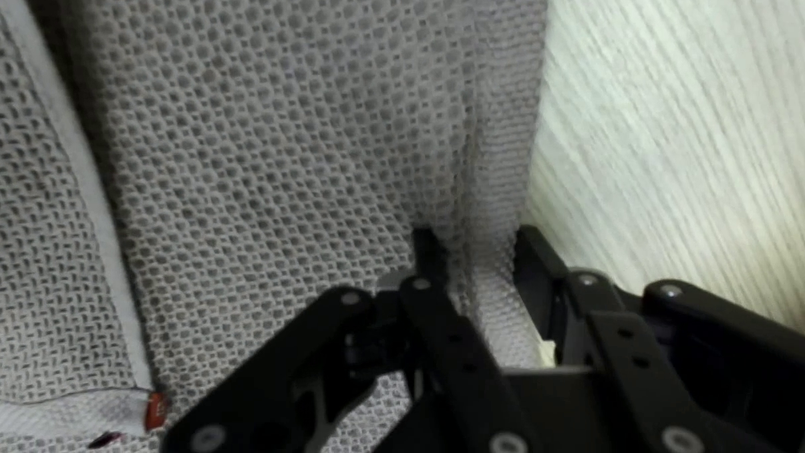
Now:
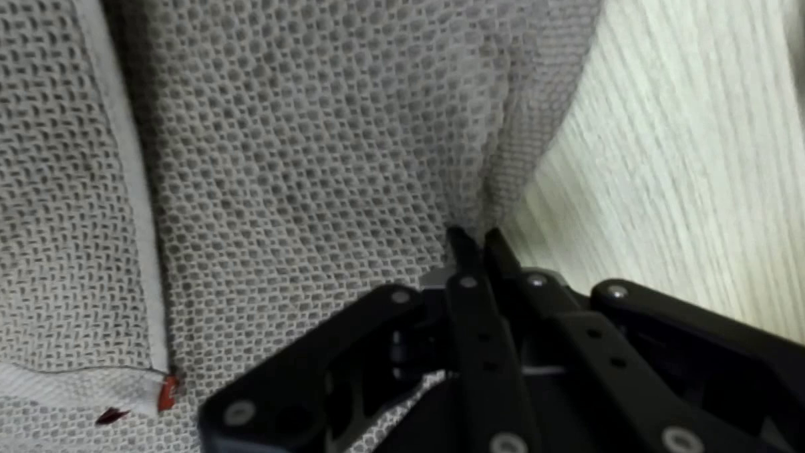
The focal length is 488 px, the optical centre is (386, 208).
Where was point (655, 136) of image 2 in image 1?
[676, 40]
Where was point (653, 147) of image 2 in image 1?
[676, 52]
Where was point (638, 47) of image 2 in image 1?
out of view
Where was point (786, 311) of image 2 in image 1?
out of view
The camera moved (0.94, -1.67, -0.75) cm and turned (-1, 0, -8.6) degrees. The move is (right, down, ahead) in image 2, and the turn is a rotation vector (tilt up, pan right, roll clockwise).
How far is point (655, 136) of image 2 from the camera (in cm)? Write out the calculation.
In image 1: (676, 40)
Lens distortion: small
Corrected for the turn = (676, 40) rotated by (1, 0, 8.6) degrees = (700, 76)
Parallax in y = 76 − 136 = -60 px
Pixels from centre = 76 − 208 = -132 px
Depth = (focal length × move down − pixels from centre × move ahead) ÷ parallax = (488 × (-1.67) − (-132) × (-0.75)) ÷ (-60) = (-814.96 − 99) ÷ (-60) = -913.96 ÷ (-60) = 15.2 cm
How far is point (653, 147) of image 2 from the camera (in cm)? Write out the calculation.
In image 1: (676, 52)
Lens distortion: small
Corrected for the turn = (676, 52) rotated by (1, 0, 8.6) degrees = (698, 88)
Parallax in y = 88 − 147 = -59 px
Pixels from centre = 88 − 208 = -120 px
Depth = (focal length × move down − pixels from centre × move ahead) ÷ parallax = (488 × (-1.67) − (-120) × (-0.75)) ÷ (-59) = (-814.96 − 90) ÷ (-59) = -904.96 ÷ (-59) = 15.3 cm
